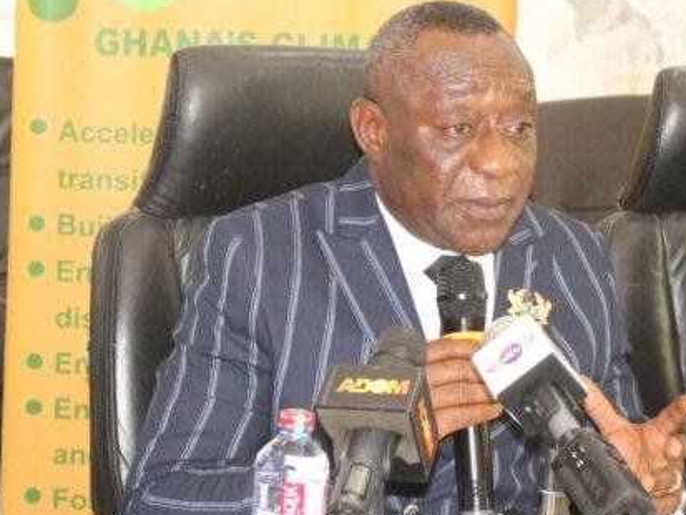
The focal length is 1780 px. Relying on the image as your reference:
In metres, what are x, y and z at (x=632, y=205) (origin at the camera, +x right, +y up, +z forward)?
(0.49, 0.09, 3.02)

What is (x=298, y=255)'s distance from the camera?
2.49m

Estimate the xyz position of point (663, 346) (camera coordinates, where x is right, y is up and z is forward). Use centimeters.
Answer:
(54, -15, 302)

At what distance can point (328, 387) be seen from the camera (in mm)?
1769

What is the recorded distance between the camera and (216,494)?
88.6 inches

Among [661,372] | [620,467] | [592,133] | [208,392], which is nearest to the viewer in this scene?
[620,467]

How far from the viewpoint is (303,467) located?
6.66ft

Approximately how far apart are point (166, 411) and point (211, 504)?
0.61ft

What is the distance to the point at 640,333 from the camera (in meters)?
3.02

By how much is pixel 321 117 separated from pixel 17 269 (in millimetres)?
1084

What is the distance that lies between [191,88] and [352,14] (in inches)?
44.7

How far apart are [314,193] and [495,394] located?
30.8 inches

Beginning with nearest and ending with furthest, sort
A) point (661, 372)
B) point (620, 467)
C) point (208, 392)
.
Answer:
point (620, 467) → point (208, 392) → point (661, 372)

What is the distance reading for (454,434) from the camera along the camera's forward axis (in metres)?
2.20

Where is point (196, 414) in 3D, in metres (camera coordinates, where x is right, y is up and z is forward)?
(-0.19, -0.21, 2.37)

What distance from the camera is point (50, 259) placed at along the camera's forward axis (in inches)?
139

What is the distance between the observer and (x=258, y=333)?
2444 millimetres

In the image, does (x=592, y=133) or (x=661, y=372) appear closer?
(x=661, y=372)

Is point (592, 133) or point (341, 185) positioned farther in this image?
point (592, 133)

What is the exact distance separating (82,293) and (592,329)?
1264 millimetres

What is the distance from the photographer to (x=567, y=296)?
264 cm

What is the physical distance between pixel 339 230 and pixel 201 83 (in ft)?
0.98

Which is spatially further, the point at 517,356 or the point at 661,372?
the point at 661,372
